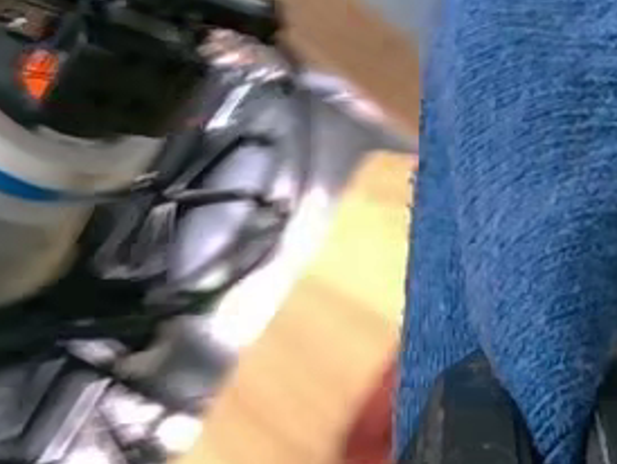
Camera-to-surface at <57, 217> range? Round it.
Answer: 28 cm
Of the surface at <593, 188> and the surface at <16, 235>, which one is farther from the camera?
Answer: the surface at <16, 235>
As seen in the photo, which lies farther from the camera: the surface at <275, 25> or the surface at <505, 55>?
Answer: the surface at <275, 25>
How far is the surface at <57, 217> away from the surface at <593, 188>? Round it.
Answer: 22 cm
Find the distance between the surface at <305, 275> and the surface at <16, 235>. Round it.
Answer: 38 cm
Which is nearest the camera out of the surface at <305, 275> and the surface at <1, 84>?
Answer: the surface at <1, 84>
